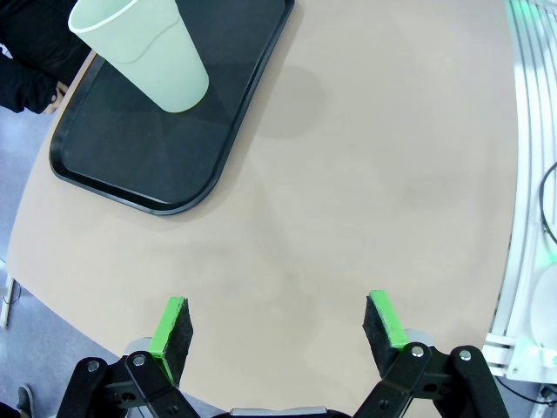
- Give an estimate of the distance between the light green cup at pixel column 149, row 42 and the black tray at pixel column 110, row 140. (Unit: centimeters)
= 16.6
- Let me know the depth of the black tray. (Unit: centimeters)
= 33.7
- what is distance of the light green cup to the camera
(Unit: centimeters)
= 21.3
